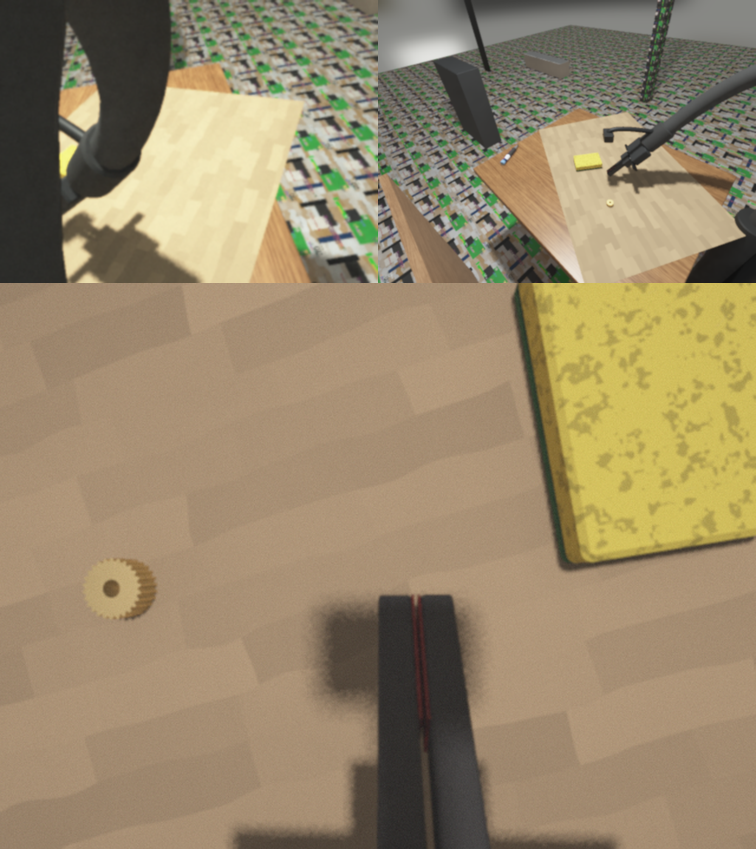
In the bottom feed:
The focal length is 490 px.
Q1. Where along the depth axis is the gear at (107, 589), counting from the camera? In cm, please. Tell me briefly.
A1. Close to 17cm.

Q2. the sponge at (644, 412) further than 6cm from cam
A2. Yes.

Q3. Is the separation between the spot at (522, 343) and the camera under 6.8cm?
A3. No.

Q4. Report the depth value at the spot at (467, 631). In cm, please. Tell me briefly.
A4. I'd say 16cm.

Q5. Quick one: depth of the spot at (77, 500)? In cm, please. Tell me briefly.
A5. About 18cm.

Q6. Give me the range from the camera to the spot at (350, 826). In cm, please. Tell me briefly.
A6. Somewhere near 17cm.

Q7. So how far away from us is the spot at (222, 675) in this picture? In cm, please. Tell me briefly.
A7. About 17cm.

